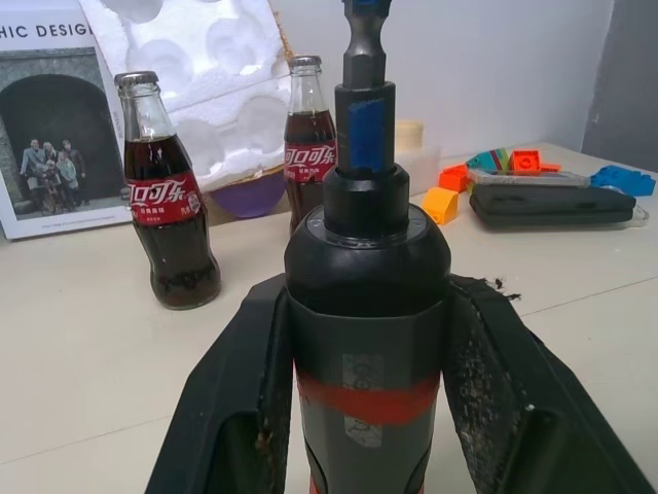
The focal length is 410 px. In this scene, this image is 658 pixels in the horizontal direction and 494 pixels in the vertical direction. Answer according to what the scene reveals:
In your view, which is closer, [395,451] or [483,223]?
[395,451]

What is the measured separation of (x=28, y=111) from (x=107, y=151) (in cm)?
8.6

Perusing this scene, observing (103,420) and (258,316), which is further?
(103,420)

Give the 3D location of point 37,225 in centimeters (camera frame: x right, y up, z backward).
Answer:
(-34.2, 2.8, -47.0)

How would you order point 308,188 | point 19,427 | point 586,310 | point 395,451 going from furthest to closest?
point 308,188, point 586,310, point 19,427, point 395,451

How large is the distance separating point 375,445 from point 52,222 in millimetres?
517

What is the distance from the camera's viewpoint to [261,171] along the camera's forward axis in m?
0.451

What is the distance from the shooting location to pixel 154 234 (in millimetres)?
301

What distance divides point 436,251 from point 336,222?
2.0 cm

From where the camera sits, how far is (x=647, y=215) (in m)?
0.424

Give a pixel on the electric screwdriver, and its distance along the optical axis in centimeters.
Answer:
[367, 339], 7.7 centimeters

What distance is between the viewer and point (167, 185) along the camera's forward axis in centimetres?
29.1

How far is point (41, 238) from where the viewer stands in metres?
0.477

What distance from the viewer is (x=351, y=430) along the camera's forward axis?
88 mm

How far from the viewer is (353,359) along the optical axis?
0.080 metres

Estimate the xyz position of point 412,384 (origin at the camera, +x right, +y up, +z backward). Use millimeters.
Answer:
(17, -28, -83)

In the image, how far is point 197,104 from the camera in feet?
1.369

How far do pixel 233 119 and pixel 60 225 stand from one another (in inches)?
9.80
